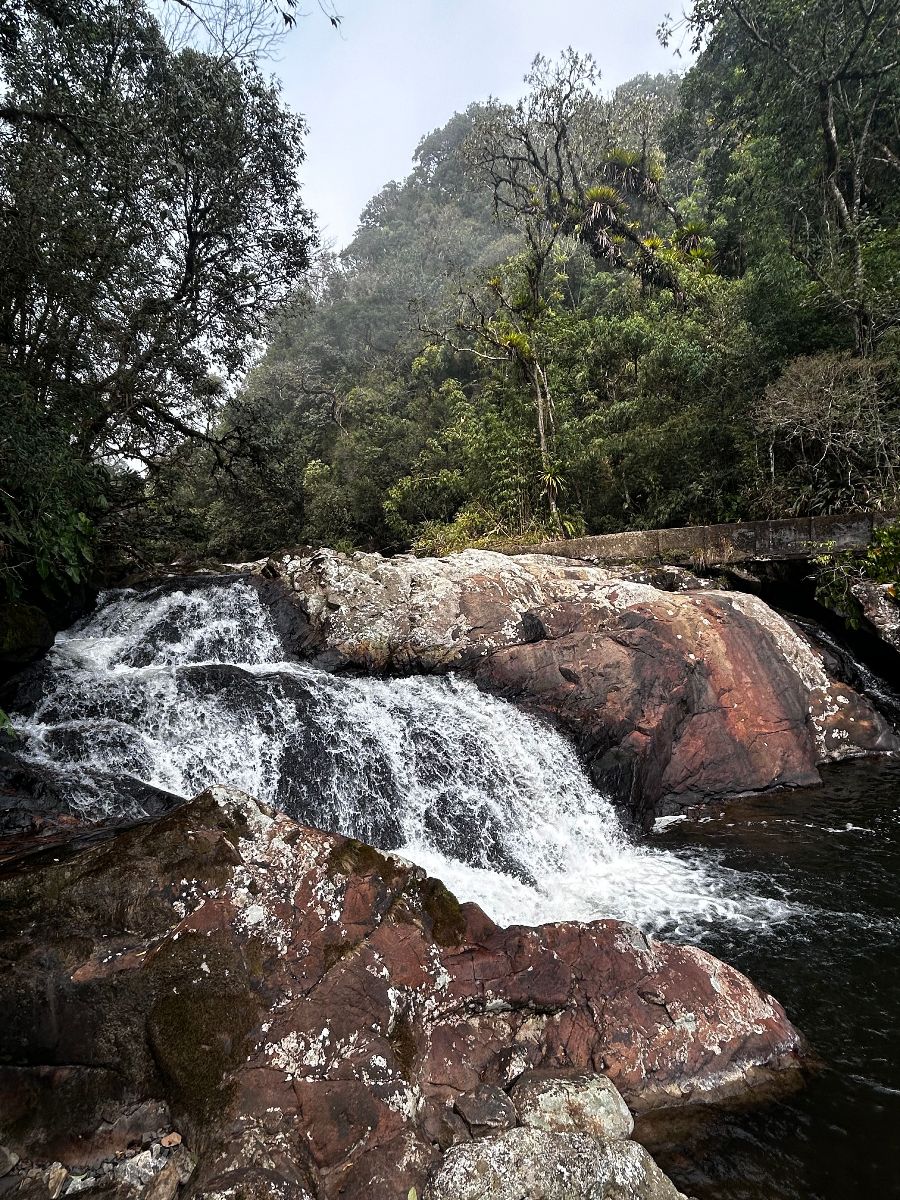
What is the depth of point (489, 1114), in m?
2.756
